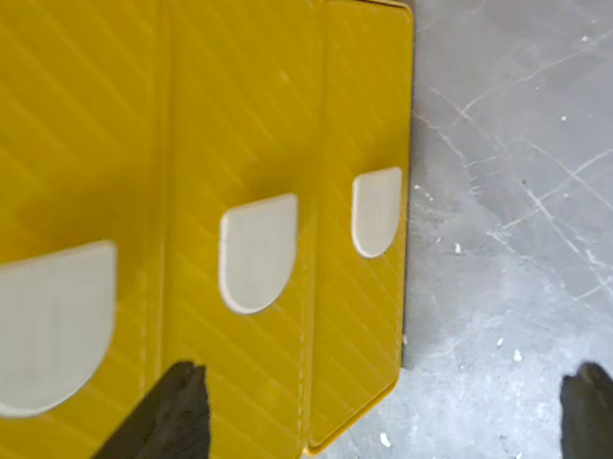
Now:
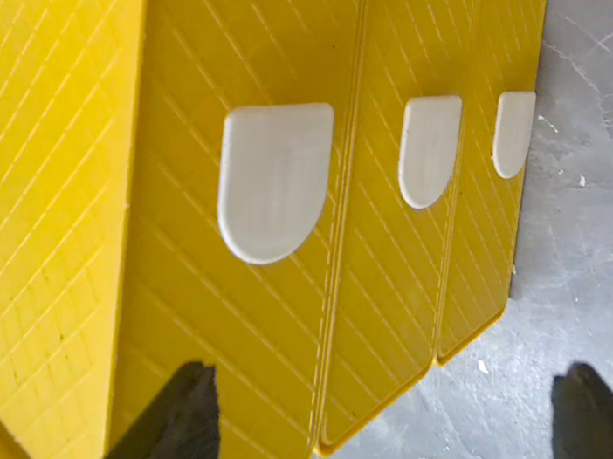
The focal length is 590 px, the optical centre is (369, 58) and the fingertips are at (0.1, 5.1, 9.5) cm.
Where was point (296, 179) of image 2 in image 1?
[70, 322]
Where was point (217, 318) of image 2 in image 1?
out of view
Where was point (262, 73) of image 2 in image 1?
[30, 223]
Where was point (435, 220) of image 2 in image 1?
[287, 314]
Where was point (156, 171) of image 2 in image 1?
out of view
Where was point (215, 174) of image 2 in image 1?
out of view
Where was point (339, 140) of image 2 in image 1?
[139, 267]
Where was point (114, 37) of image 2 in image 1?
out of view
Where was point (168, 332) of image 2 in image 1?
out of view
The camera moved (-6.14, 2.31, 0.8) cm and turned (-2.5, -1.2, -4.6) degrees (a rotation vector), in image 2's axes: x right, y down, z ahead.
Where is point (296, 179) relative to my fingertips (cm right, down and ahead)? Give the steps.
In image 1: (70, 322)
Lens distortion: small
Without the rotation = (70, 322) rotated by (2.5, 1.2, 4.6) degrees = (72, 266)
Shift in x = 72 - 296 = -224 px
Pixels from centre = 72 - 369 = -297 px
Depth = (focal length * move right - pixels from centre * move ahead) / shift = (590 * (-6.14) - (-297) * 0.8) / (-224) = (-3622.6 - (-237.6)) / (-224) = -3385 / (-224) = 15.1 cm
Right of the camera ~ -1.9 cm
Down from the camera ~ 2.9 cm
From the fingertips = (right, down, depth) - fingertips = (-1.9, 2.9, 15.1) - (0.1, 5.1, 9.5) = (-2.0, -2.2, 5.6) cm
Would closing now pinch that exact spot? no
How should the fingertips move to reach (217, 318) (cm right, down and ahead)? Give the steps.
In image 1: out of view, so can't triangulate
Depth by eye ~ 15.1 cm
Right of the camera ~ -3.9 cm
Down from the camera ~ 6.2 cm
From the fingertips = (right, down, depth) - fingertips = (-3.9, 6.2, 15.1) - (0.1, 5.1, 9.5) = (-4.0, 1.1, 5.6) cm
Would closing now pinch that exact spot? no
